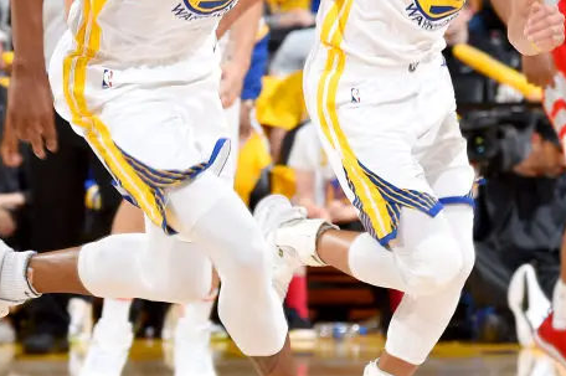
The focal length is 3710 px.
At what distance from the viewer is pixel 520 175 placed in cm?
2042

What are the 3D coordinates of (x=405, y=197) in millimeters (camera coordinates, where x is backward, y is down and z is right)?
(-11598, 31, 382)

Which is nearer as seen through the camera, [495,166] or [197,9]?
[197,9]

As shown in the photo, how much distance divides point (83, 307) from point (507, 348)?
8.22 feet

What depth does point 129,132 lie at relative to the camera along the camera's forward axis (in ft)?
34.4

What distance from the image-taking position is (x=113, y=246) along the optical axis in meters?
11.3

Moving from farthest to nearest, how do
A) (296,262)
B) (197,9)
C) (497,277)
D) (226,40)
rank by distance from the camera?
(497,277) > (226,40) > (296,262) > (197,9)

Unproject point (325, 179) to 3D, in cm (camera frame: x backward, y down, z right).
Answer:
(-2076, -5, 24)

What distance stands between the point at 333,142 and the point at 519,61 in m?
9.26

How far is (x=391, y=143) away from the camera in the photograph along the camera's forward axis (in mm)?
11837

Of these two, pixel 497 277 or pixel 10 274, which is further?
pixel 497 277

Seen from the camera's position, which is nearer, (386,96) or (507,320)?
(386,96)

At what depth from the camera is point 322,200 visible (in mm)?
20717

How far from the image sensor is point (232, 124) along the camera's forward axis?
49.2 feet

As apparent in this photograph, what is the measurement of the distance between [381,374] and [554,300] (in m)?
4.90

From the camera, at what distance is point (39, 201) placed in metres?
18.9

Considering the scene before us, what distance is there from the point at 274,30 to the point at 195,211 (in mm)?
12618

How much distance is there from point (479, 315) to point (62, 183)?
107 inches

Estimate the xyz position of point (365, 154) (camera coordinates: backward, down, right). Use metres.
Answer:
(-11.83, -0.11, 0.26)

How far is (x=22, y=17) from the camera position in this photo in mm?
9521

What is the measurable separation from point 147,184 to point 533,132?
989 cm

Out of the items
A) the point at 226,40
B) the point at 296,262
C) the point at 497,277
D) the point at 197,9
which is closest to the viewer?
the point at 197,9

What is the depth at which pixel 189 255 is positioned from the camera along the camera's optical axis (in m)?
10.9
